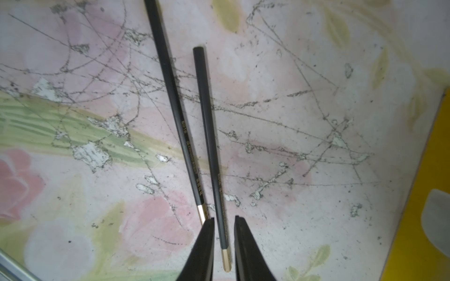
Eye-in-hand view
What's the distance from the claw tips to the dark pencil seen at (169, 73)? No need to be exact.
approx. 100 mm
